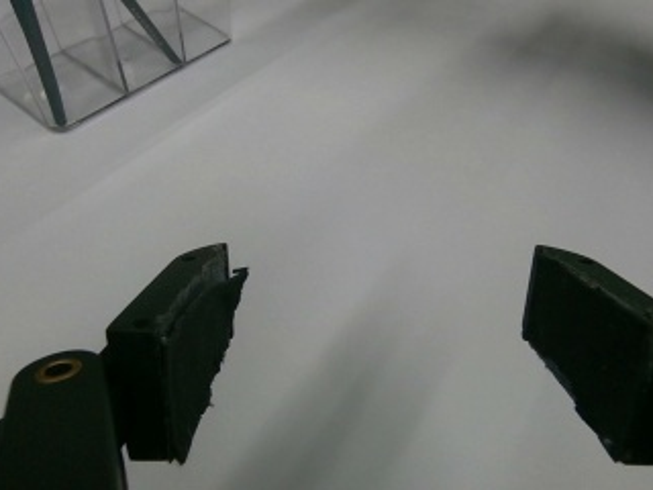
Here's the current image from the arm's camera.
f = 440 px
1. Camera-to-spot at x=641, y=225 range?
243 mm
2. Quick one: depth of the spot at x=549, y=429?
172 mm
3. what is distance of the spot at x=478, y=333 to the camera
192 mm
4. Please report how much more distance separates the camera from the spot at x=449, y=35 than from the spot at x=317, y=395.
160 mm
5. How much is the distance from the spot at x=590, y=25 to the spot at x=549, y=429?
353 mm
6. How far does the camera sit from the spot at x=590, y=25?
367 mm
